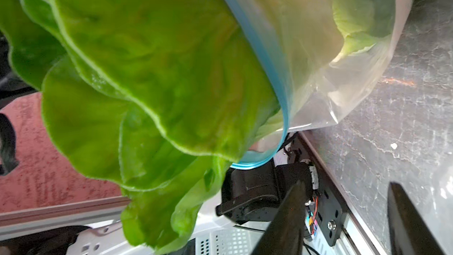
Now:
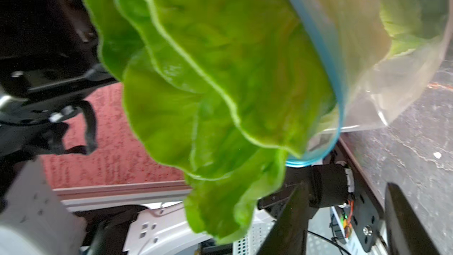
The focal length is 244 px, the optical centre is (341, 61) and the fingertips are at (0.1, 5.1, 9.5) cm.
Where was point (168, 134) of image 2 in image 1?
[99, 146]
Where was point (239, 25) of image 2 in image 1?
[166, 33]
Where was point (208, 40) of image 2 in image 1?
[127, 51]
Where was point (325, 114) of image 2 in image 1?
[272, 116]
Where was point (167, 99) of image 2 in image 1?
[98, 108]
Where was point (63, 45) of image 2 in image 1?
out of view
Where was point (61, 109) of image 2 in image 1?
out of view
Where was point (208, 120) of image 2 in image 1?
[136, 131]
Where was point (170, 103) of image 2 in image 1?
[101, 112]
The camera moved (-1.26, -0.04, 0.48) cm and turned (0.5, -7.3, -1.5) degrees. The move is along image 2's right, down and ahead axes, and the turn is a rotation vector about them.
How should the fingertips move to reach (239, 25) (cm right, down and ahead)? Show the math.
Same point in image 1: (166, 33)
Lens distortion: small
With the camera's turn undone = (166, 33) rotated by (-0.5, 7.3, 1.5) degrees = (210, 33)
Parallax in x = 210 - 239 = -29 px
Pixels from centre = 210 - 341 = -131 px
Depth = (focal length * move right - pixels from centre * move ahead) / parallax = (244 * (-1.26) - (-131) * 0.48) / (-29) = (-307.44 - (-62.88)) / (-29) = -244.56 / (-29) = 8.4 cm
Right of the camera = (x - centre x) * depth / focal length = (239 - 341) * 8.4 / 244 = -3.5 cm
Down from the camera = (y - centre y) * depth / focal length = (25 - 61) * 8.4 / 244 = -1.2 cm
Offset = (right, down, depth) - fingertips = (-3.5, -1.2, 8.4) - (0.1, 5.1, 9.5) = (-3.6, -6.3, -1.1) cm
Between the fingers? no
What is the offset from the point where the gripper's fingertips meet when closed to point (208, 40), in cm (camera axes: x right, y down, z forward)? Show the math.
Same point in image 1: (127, 51)
Lens distortion: small
With the camera's turn undone = (127, 51) rotated by (-0.5, 7.3, 1.5) degrees = (177, 49)
Parallax in x = 177 - 208 = -31 px
Pixels from centre = 177 - 341 = -164 px
Depth = (focal length * move right - pixels from centre * move ahead) / parallax = (244 * (-1.26) - (-164) * 0.48) / (-31) = (-307.44 - (-78.72)) / (-31) = -228.72 / (-31) = 7.4 cm
Right of the camera = (x - centre x) * depth / focal length = (208 - 341) * 7.4 / 244 = -4.0 cm
Down from the camera = (y - centre y) * depth / focal length = (40 - 61) * 7.4 / 244 = -0.6 cm
Offset = (right, down, depth) - fingertips = (-4.0, -0.6, 7.4) - (0.1, 5.1, 9.5) = (-4.1, -5.7, -2.1) cm
Between the fingers? no
